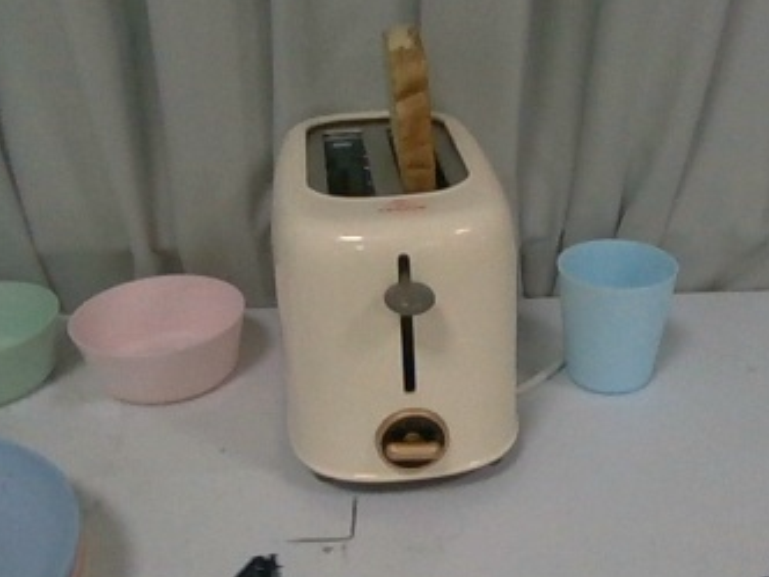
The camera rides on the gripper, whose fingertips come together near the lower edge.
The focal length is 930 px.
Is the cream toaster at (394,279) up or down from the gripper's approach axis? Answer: It's down in the gripper's frame.
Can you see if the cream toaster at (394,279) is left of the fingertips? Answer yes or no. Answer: Yes
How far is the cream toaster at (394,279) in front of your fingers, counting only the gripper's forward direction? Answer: 337 millimetres or so.
